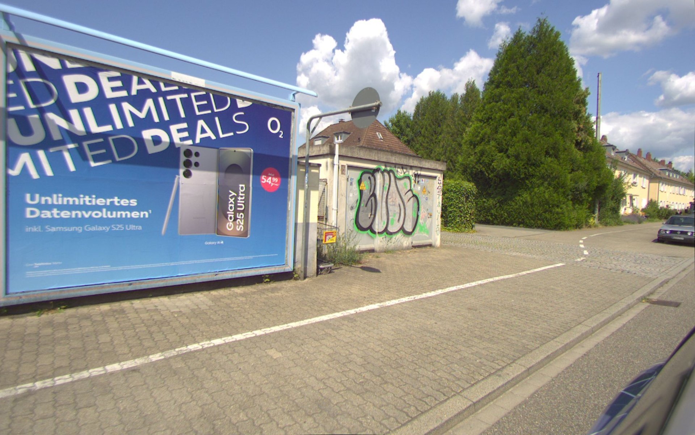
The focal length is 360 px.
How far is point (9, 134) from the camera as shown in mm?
3878

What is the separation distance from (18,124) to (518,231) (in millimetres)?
20954

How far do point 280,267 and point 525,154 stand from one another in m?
20.8

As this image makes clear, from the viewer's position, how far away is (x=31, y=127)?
399cm

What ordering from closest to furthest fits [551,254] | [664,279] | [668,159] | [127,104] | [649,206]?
[127,104] < [664,279] < [551,254] < [649,206] < [668,159]

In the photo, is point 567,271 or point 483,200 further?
point 483,200

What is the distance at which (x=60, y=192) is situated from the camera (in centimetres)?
420

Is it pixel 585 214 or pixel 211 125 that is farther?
pixel 585 214

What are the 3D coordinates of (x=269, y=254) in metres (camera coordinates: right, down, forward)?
(-1.25, 0.68, 6.12)

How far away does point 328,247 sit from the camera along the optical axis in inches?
340

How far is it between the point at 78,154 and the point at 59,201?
0.57m

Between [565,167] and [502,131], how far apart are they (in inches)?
170

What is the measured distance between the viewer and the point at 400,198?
10277 millimetres

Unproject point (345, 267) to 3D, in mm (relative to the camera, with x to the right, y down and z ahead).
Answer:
(54, 1115, 7695)

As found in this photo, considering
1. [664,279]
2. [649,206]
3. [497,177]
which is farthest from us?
[649,206]

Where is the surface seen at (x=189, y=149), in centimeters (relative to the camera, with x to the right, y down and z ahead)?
(-218, -88, 509)

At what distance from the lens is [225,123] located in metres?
5.38

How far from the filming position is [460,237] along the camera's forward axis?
1542cm

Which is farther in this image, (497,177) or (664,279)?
(497,177)

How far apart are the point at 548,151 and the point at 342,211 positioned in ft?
65.6

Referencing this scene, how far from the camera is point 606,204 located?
27.7 metres

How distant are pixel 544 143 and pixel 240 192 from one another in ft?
73.5

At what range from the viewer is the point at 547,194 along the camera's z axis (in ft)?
72.9
